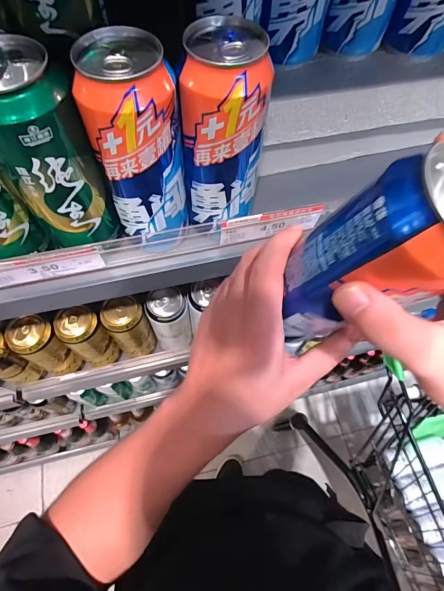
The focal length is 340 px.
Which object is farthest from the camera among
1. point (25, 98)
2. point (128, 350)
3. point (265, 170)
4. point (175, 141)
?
point (128, 350)

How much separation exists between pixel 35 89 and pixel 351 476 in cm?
117.7

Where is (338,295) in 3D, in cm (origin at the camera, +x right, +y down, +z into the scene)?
(5.7, 0.0, 16.8)

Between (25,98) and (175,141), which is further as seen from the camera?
(175,141)

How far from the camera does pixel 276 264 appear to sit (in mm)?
216

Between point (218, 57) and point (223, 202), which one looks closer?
point (218, 57)

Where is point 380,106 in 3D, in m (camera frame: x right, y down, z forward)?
(0.154, -0.184, 0.331)

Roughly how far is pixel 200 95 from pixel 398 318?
179 millimetres

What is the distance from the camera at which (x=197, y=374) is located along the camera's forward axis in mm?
254

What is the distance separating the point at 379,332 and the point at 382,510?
3.273 ft

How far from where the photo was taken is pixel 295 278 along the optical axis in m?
0.21

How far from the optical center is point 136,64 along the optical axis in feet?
0.65

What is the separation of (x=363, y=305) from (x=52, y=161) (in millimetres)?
210

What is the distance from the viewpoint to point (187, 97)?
0.22 metres

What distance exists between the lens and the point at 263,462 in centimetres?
141.6

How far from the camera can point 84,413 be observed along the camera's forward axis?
950 millimetres

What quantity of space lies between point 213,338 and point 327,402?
1459 mm

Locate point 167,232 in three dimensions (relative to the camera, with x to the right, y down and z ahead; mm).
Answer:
(-50, -57, 311)

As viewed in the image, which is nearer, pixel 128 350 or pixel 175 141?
pixel 175 141

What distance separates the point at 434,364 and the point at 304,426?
1.28 meters

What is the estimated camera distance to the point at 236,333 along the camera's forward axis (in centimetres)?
23.2

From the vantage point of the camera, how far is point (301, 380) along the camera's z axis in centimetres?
24.2

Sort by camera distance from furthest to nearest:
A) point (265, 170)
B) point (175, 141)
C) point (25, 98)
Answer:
point (265, 170) → point (175, 141) → point (25, 98)
